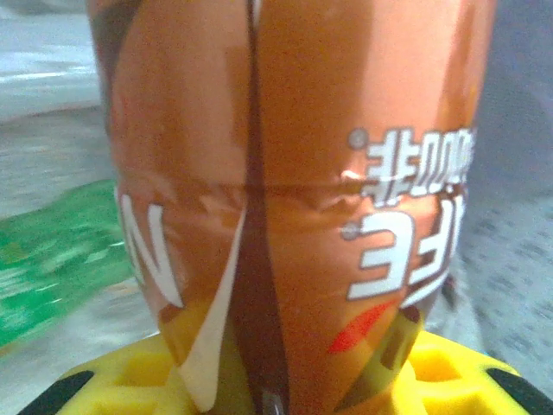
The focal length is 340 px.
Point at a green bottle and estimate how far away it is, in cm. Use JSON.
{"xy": [62, 250], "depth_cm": 16.4}
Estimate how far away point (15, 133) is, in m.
0.213
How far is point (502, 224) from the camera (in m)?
0.682
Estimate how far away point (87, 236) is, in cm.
17.5
